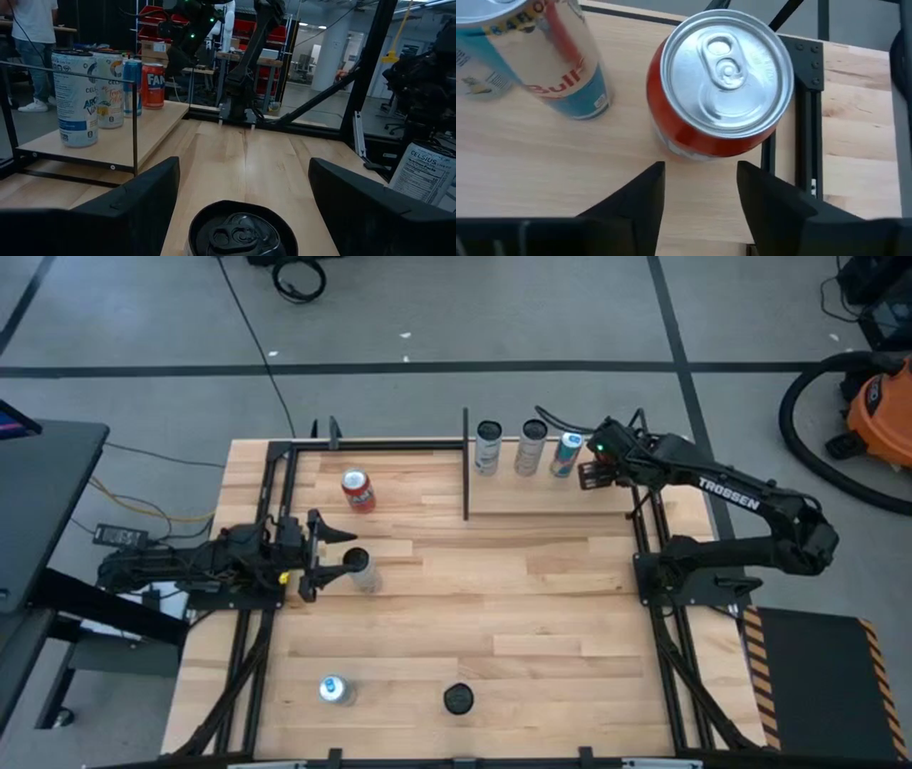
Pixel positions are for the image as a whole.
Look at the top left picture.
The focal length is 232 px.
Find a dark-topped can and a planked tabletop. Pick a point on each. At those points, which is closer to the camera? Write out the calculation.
Dark-topped can: at (242, 231), depth: about 11.8 cm
Planked tabletop: at (249, 156), depth: about 55.7 cm
Depths: 11.8 < 55.7
Closer to the camera: dark-topped can
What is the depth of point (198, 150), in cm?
54.3
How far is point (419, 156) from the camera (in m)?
0.296
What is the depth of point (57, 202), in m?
0.325
